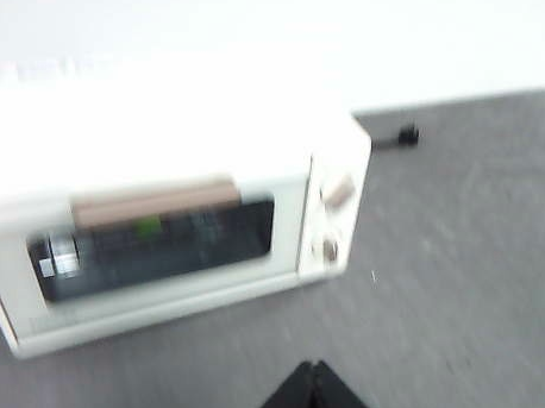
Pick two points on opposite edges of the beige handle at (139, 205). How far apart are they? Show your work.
Actual size ~ 13.3 cm
Endpoints: (72, 215), (239, 192)
Apparent size = sqrt((239 - 72)**2 + (215 - 192)**2) = 169 px
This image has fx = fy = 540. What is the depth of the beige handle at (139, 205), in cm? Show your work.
Depth = focal length * actual size / apparent size = 540 * 13.3 / 169 = 42.5 cm
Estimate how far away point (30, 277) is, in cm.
47.1
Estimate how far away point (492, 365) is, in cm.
60.9
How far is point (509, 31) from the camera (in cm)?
99.5
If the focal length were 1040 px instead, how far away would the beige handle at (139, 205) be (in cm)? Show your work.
Depth = focal length * actual size / apparent size = 1040 * 13.3 / 169 = 81.8 cm
